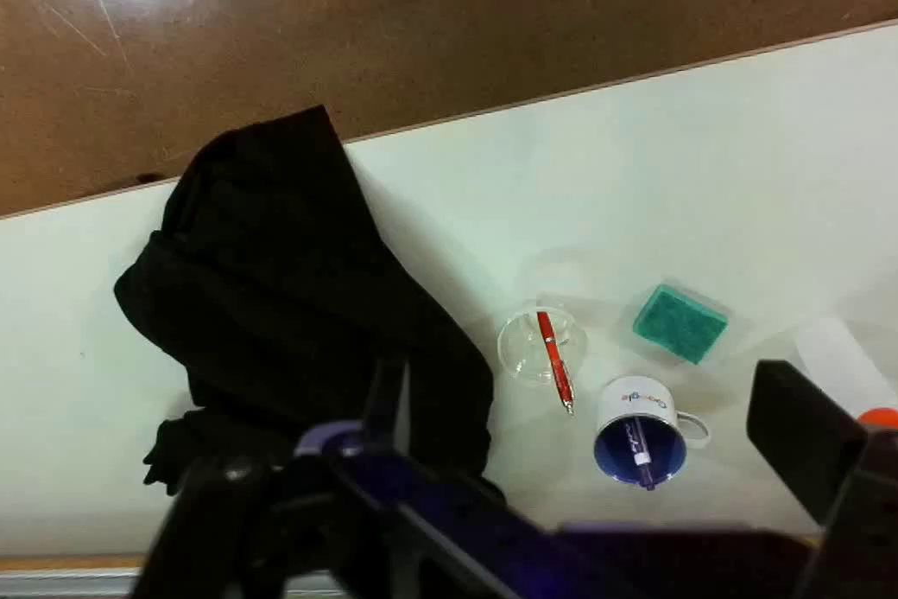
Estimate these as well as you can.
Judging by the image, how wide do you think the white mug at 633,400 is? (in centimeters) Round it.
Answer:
about 9 cm
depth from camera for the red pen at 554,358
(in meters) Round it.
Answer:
about 0.68 m
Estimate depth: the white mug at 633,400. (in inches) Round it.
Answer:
about 27 in
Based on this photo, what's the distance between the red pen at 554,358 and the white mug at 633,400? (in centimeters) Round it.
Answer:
about 10 cm
